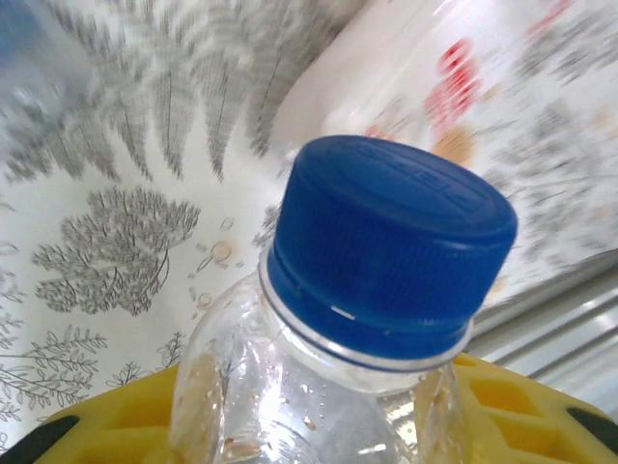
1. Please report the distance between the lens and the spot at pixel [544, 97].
Somewhere near 227 mm.
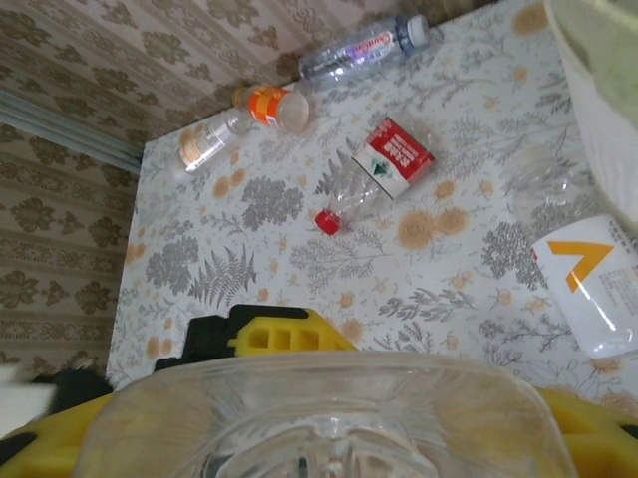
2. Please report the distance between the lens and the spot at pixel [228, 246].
Somewhere near 628 mm.
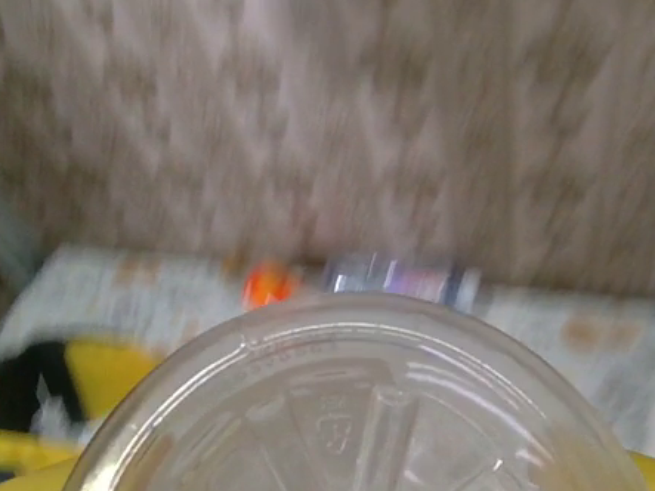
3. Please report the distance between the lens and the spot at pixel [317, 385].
Somewhere near 80 mm.
